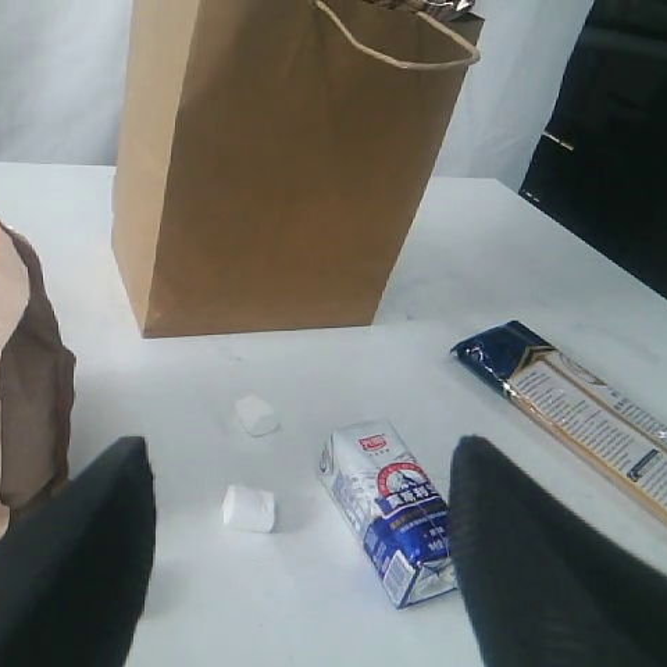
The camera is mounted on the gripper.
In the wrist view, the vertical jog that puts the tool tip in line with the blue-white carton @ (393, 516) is 17.8cm down.
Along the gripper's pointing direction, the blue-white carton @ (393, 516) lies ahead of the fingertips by 22.0cm.
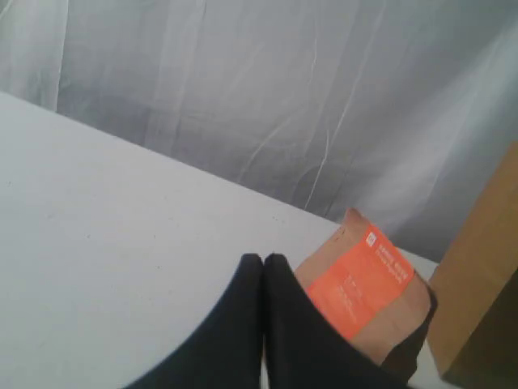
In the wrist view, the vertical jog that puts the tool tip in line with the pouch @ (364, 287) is 12.7cm down.
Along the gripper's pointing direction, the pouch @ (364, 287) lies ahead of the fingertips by 17.3cm.
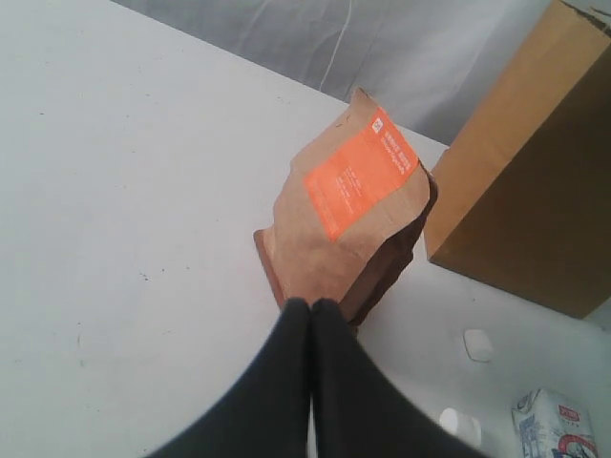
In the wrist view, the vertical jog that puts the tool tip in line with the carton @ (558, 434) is 22.5cm down.
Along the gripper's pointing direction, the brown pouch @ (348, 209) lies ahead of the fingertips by 21.5cm.
